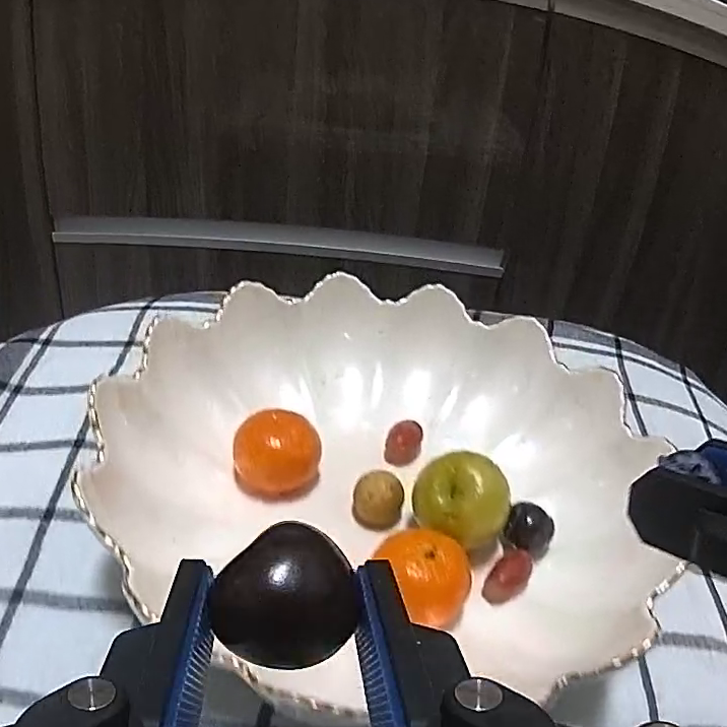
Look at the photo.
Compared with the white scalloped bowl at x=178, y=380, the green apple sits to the right in the photo.
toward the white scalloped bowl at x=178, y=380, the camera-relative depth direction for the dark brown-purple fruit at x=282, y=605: farther
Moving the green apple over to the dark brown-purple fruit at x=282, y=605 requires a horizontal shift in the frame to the left.
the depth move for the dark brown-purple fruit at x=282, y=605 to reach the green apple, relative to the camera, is farther
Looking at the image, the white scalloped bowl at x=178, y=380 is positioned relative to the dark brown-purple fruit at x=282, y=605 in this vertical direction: up.
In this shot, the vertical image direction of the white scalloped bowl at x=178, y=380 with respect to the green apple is up.
